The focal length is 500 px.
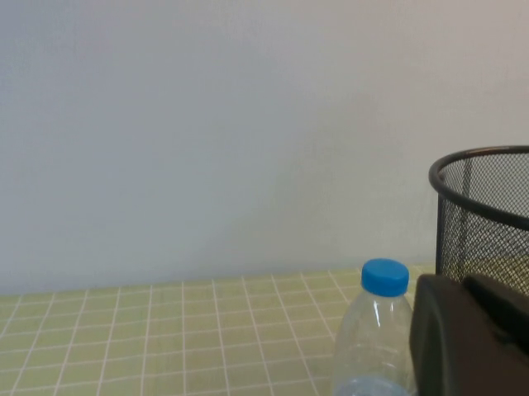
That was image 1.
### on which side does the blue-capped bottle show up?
Right.

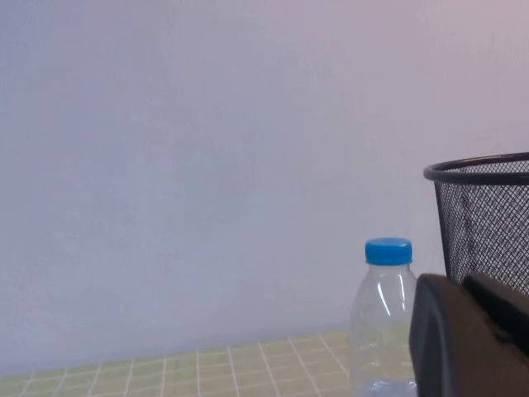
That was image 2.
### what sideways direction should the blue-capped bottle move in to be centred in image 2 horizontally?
Left.

